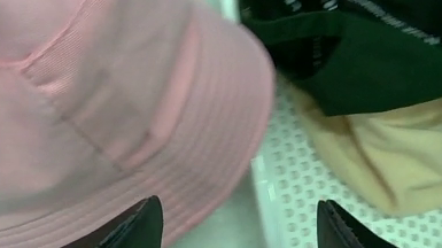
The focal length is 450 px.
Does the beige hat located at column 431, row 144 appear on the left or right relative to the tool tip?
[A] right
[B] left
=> [A] right
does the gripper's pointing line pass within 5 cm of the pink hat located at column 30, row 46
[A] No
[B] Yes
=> [A] No
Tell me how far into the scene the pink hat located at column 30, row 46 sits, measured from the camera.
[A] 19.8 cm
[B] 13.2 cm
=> [B] 13.2 cm
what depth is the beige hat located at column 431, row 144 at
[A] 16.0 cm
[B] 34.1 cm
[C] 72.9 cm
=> [B] 34.1 cm
